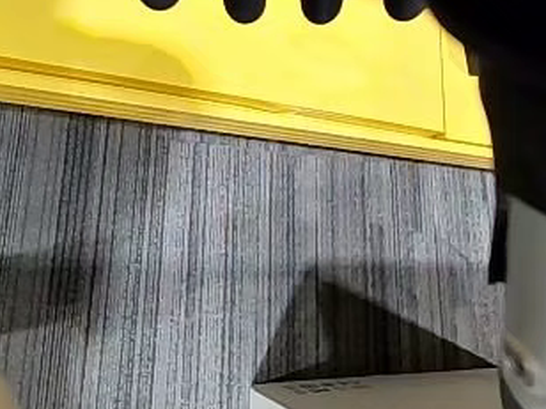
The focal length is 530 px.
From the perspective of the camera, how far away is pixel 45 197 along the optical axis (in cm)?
55.6

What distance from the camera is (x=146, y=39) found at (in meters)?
0.404

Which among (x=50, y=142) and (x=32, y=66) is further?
(x=50, y=142)

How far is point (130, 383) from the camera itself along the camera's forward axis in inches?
22.39

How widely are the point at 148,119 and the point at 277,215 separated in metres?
0.235

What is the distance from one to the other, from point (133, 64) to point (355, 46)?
0.631ft

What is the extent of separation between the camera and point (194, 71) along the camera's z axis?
0.416 m

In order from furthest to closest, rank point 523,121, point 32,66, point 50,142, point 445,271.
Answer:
point 445,271
point 50,142
point 32,66
point 523,121

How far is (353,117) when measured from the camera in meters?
0.463

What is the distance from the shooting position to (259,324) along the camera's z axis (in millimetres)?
618

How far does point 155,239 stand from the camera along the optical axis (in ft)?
1.934

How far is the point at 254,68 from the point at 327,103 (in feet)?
0.229

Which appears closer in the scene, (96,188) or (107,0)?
(107,0)

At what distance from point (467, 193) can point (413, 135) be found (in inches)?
11.38

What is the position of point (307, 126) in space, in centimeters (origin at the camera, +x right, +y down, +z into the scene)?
(3.0, -6.7, 45.4)

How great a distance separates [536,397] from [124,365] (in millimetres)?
547

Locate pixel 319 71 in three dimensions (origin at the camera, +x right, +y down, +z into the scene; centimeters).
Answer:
(4.1, -11.5, 45.1)

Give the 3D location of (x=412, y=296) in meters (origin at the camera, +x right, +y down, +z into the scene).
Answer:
(0.179, 0.116, 0.688)

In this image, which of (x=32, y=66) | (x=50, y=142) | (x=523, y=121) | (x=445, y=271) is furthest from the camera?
(x=445, y=271)

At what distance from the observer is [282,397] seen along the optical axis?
22.00 inches

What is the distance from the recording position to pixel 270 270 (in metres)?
0.629

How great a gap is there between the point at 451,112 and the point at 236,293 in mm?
303

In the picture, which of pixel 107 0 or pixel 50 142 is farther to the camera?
pixel 50 142
